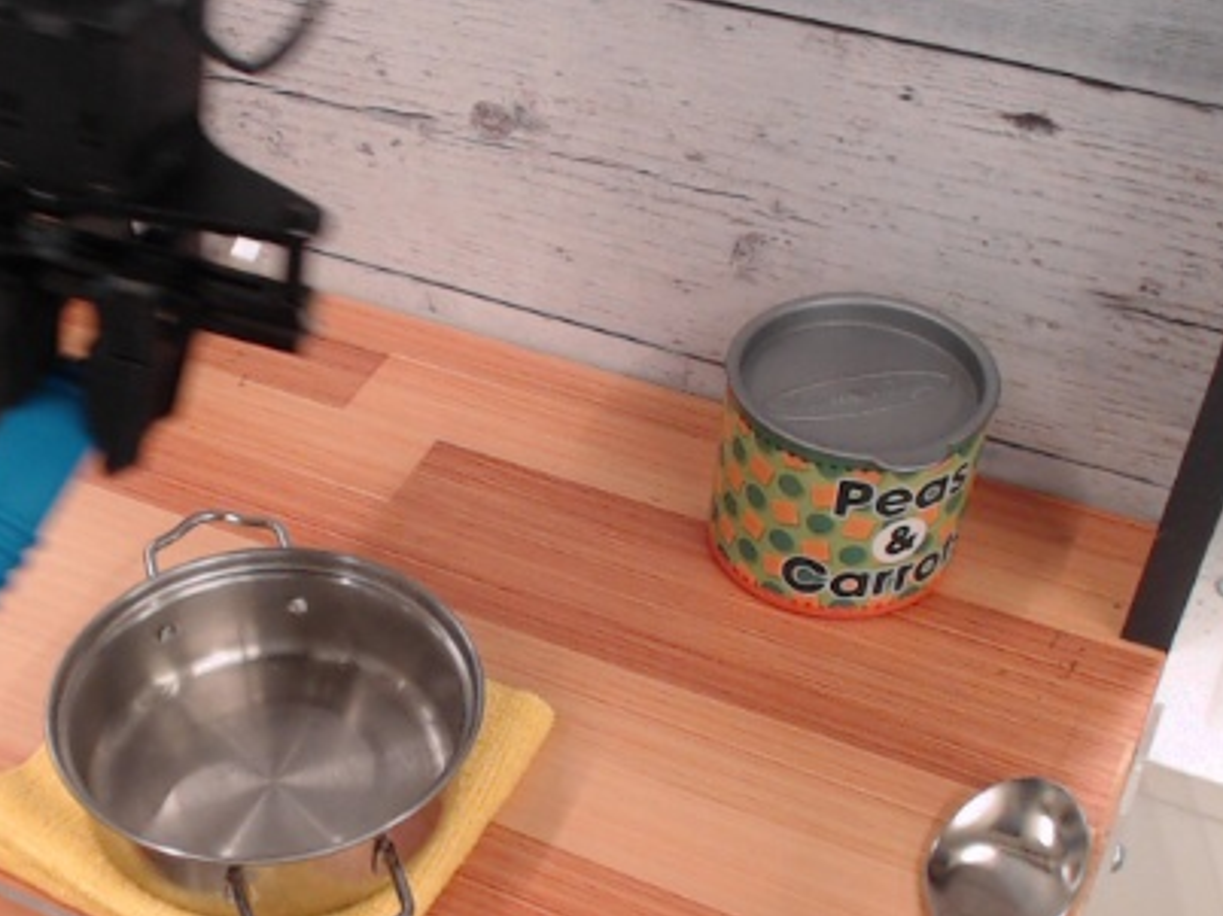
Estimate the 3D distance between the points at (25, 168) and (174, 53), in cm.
3.7
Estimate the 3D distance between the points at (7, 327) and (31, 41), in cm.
6.5
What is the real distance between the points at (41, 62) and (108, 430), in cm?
8.0
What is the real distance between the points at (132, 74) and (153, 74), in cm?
1.2
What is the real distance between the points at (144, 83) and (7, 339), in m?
0.07
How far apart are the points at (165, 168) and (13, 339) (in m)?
0.05
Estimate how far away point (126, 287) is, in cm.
36.2
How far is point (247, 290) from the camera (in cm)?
36.9
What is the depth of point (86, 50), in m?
0.33
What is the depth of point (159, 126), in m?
0.36
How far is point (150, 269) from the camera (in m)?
0.36
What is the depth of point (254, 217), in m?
0.36
